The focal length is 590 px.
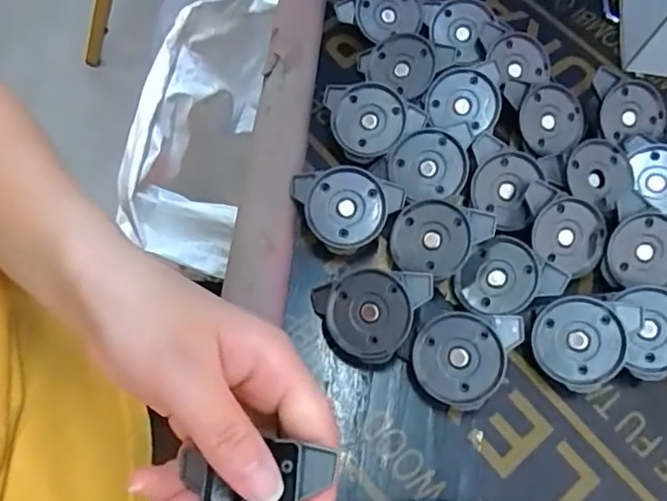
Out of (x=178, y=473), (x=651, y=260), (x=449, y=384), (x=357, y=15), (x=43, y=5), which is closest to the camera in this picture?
(x=178, y=473)

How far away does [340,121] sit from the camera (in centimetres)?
34.1

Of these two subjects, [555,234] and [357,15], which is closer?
[555,234]

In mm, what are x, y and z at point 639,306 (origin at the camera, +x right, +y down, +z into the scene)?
(151, 28, 290)

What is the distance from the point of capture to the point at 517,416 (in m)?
0.29

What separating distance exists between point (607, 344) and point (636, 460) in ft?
0.19

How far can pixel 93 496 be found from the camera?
12.72 inches

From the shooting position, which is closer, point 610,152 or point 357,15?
point 610,152

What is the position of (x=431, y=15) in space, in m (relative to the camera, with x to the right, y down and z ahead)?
(0.063, -0.150, 0.376)

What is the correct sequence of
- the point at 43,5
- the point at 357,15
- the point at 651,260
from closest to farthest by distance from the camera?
the point at 651,260
the point at 357,15
the point at 43,5

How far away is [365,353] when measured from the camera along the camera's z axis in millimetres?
286

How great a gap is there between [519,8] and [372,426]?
307mm

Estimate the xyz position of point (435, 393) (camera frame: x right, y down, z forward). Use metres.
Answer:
(0.049, 0.068, 0.281)

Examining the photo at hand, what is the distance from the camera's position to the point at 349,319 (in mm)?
291

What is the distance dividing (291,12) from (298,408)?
0.908 ft

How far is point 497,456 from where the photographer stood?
279 mm

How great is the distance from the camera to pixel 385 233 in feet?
1.07

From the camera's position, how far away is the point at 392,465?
0.905 feet

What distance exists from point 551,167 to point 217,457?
0.24m

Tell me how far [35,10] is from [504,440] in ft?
4.91

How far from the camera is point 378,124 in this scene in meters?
0.34

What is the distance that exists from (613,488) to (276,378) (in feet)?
0.57

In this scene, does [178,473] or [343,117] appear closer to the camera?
[178,473]
